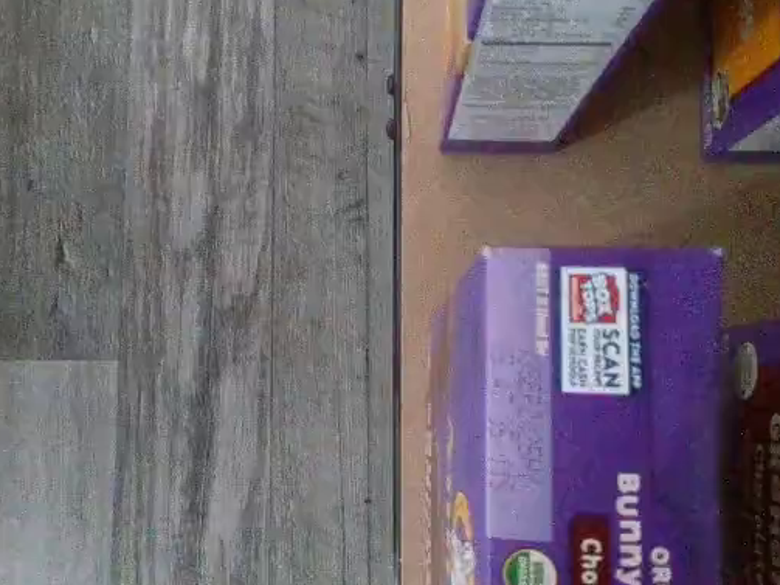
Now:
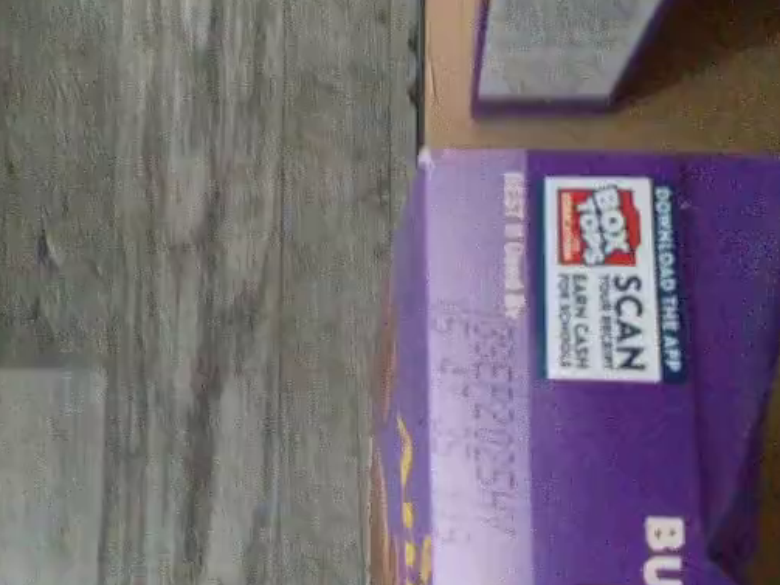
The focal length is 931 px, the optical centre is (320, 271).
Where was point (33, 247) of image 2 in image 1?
[51, 253]
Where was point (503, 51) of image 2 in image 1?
[472, 104]
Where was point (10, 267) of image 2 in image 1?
[31, 271]
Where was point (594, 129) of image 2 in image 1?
[538, 162]
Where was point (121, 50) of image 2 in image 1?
[129, 81]
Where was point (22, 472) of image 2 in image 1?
[44, 450]
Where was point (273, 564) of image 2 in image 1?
[266, 524]
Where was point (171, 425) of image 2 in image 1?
[176, 408]
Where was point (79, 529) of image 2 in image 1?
[96, 499]
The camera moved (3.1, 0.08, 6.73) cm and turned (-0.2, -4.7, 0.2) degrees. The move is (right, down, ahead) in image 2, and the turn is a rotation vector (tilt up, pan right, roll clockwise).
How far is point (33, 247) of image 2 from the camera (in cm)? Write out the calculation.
In image 1: (51, 253)
Lens distortion: small
Corrected for the turn = (51, 253) rotated by (0.2, 4.7, -0.2) degrees = (132, 251)
Disparity in x = 132 - 33 = 99 px
Pixels from centre = 132 - 320 = -188 px
Depth = (focal length × move right - pixels from centre × move ahead) / disparity = (931 × 3.1 - (-188) × 6.73) / 99 = (2886.1 - (-1265.24)) / 99 = 4151.34 / 99 = 41.9 cm
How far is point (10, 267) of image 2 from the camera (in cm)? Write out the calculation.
In image 1: (31, 271)
Lens distortion: small
Corrected for the turn = (31, 271) rotated by (0.2, 4.7, -0.2) degrees = (113, 269)
Disparity in x = 113 - 10 = 103 px
Pixels from centre = 113 - 320 = -207 px
Depth = (focal length × move right - pixels from centre × move ahead) / disparity = (931 × 3.1 - (-207) × 6.73) / 103 = (2886.1 - (-1393.11)) / 103 = 4279.21 / 103 = 41.5 cm
